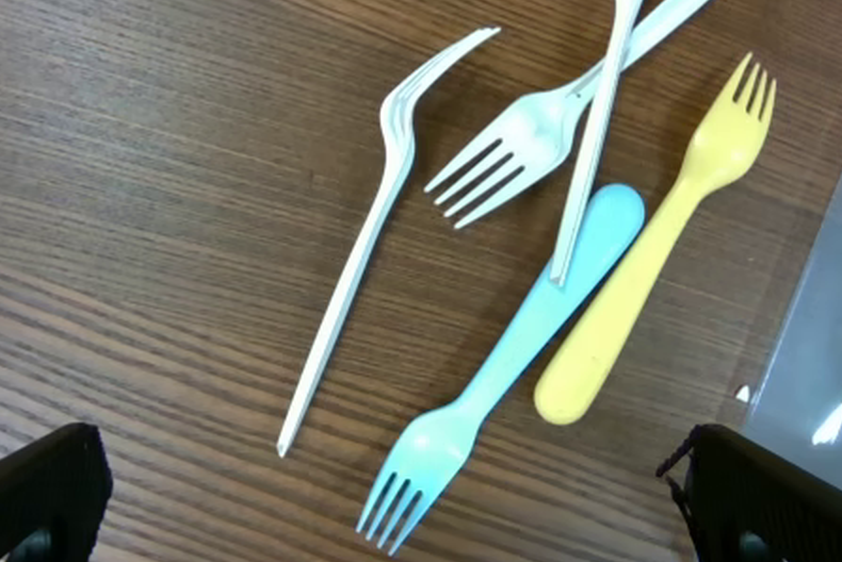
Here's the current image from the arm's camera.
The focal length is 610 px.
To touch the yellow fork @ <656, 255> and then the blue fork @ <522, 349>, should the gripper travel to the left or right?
left
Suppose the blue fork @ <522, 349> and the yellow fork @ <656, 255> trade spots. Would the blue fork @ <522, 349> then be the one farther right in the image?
yes
